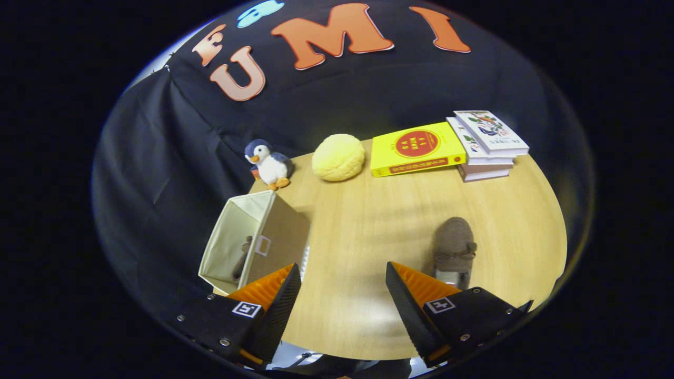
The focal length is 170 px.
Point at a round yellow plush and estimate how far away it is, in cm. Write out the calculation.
Location: (338, 158)
Edge pixels: (312, 157), (364, 157)
Size in pixels = 364 - 312 = 52 px
Actual size ≈ 14.9 cm
Distance from the camera = focal length * actual size / size in pixels = 170 * 14.9 / 52 = 48.7 cm
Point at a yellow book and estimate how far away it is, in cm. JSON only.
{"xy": [422, 148], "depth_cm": 41.7}
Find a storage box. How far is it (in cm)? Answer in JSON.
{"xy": [277, 228], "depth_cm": 33.1}
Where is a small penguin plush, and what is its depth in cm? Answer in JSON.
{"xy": [272, 162], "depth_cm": 57.1}
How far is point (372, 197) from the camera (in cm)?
44.7
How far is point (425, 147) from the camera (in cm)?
41.4
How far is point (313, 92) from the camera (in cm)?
52.6
